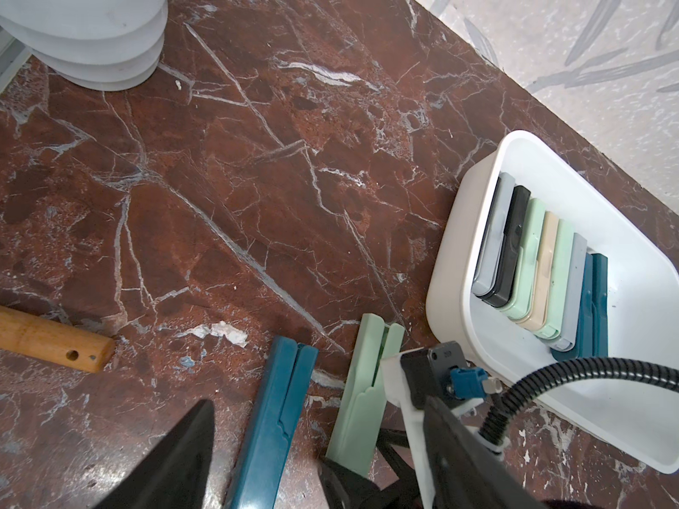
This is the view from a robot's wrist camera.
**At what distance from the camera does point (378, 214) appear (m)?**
Maybe 0.318 m.

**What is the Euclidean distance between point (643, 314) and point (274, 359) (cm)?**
My estimate is 52.5 cm.

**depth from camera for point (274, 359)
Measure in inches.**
Estimated at 8.8 in.

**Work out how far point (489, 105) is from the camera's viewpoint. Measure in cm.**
Approximately 43.0 cm.

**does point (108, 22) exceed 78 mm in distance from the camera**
yes

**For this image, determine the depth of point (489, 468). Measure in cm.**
Around 6.8 cm.

